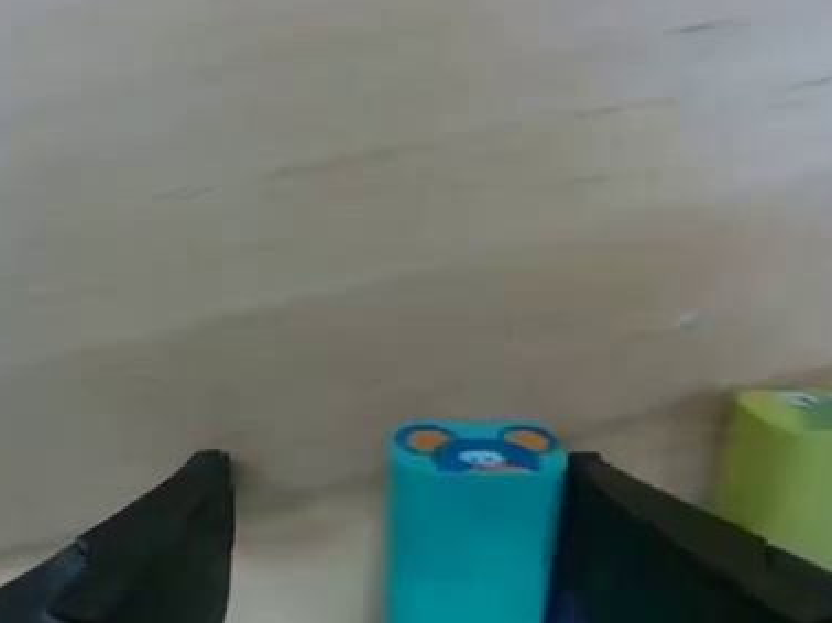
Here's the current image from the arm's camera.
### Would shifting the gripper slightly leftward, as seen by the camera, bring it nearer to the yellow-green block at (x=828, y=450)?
no

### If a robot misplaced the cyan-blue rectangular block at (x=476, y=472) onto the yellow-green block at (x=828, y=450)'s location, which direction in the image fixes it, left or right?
left

